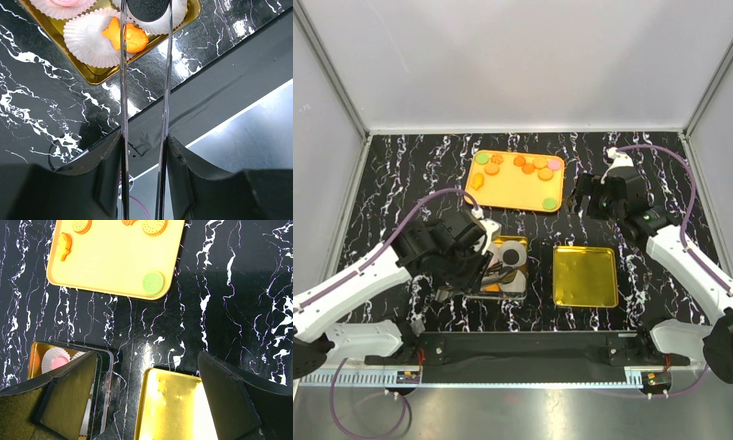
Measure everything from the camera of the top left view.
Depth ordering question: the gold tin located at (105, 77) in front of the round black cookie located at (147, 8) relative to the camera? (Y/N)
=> N.
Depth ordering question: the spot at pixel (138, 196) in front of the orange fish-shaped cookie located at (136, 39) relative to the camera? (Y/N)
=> N.
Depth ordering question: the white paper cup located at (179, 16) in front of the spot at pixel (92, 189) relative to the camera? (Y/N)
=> N.
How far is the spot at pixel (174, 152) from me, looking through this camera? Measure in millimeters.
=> Around 106 millimeters.
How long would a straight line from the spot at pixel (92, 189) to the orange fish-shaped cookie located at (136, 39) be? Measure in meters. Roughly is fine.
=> Around 0.21 meters.
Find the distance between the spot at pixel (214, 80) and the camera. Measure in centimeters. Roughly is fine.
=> Around 32 centimeters.
